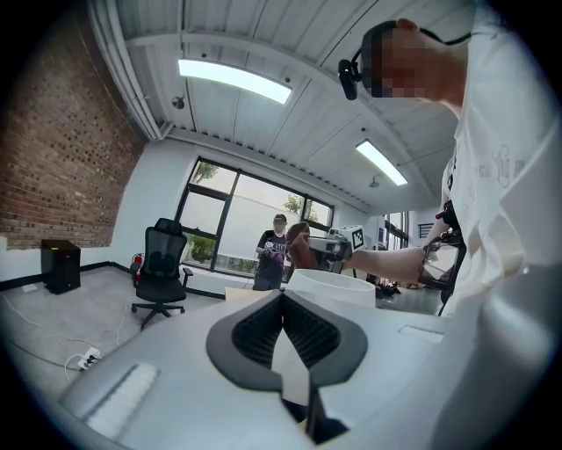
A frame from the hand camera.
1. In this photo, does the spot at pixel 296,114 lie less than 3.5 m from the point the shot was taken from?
Yep
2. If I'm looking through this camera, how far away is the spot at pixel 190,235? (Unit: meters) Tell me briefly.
The camera is 2.30 m from the spot at pixel 190,235.
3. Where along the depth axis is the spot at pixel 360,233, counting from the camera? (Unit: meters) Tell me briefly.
It's about 0.35 m away.
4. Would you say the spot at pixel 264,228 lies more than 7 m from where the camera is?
Nope
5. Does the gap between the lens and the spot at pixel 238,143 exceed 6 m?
Nope
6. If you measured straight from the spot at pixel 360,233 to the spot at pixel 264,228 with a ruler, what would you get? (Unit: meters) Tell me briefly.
Straight line: 2.53 m.
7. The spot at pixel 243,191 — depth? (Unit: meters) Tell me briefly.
Somewhere near 2.73 m.
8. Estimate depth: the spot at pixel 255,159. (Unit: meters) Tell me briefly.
The camera is 2.46 m from the spot at pixel 255,159.
